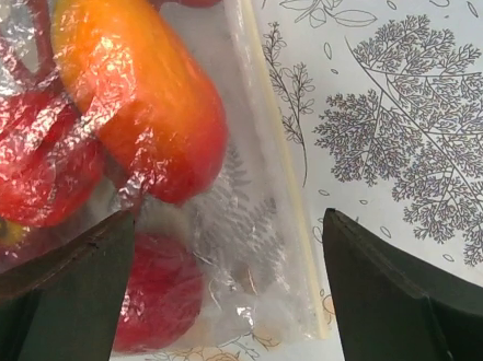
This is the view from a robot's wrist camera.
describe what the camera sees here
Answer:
Two dark gripper fingers are over a clear plastic bag of red and orange produce on a white surface with a leafy line pattern.
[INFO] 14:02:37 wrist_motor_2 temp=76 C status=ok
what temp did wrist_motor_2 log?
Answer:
It logged 76 C.
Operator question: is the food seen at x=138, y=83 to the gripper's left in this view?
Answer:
Yes.
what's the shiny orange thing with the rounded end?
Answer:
It looks like a pepper or similar piece of produce.
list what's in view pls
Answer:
A clear plastic bag, several red and orange pieces of produce, a white leaf-patterned surface and two dark gripper fingers.
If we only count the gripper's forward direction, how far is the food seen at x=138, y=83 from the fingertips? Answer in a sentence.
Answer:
Projected onto the approach axis, the distance from the fingertips to the food seen at x=138, y=83 comes to 0.069 meters.
